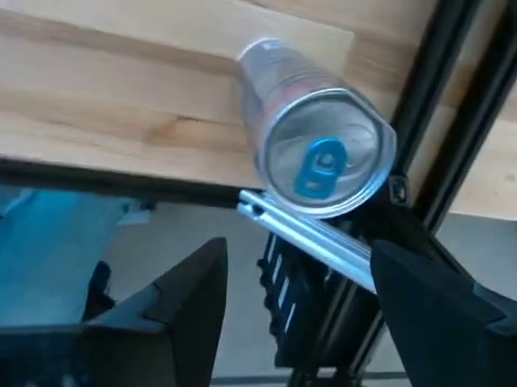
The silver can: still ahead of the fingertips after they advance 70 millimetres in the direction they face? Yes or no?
no

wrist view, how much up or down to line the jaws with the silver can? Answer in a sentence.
The vertical component of the silver can's offset from the gripper axis, in the wrist image, is 29 millimetres up.

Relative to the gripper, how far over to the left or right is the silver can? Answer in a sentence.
Laterally, the silver can lies away from the gripper tips by 7 millimetres right.

